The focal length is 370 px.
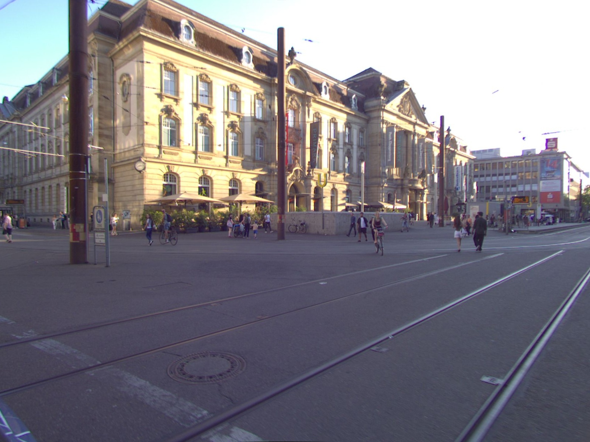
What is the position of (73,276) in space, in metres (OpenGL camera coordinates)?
(-5.54, -1.34, -9.04)

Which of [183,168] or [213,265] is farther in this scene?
[183,168]

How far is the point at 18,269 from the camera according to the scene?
1019 centimetres

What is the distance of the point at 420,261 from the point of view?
43.2 feet

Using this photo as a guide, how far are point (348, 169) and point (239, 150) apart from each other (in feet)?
72.4

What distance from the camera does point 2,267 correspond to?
11.1 metres

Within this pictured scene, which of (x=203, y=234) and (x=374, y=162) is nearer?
(x=203, y=234)

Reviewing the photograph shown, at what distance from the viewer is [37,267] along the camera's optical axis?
10511 mm

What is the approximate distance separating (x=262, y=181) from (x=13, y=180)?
4567cm

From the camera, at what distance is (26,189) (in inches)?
2190

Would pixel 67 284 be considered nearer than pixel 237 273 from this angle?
Yes

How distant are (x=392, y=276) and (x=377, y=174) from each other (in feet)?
168

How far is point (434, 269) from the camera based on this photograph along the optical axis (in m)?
11.1

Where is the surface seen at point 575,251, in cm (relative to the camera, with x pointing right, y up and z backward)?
(1323, -137, -1777)

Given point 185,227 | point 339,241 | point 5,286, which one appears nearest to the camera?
point 5,286

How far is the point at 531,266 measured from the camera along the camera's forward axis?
12058 millimetres

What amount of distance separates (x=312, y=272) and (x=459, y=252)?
9414mm

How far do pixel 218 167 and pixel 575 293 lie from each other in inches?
1320

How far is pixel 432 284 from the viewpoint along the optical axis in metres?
8.47

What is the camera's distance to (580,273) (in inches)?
412

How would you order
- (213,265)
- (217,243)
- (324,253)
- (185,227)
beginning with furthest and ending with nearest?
(185,227) → (217,243) → (324,253) → (213,265)

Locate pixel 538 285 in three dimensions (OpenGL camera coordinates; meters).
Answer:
(5.51, -1.41, -8.50)

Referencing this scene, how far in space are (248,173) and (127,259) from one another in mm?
28909
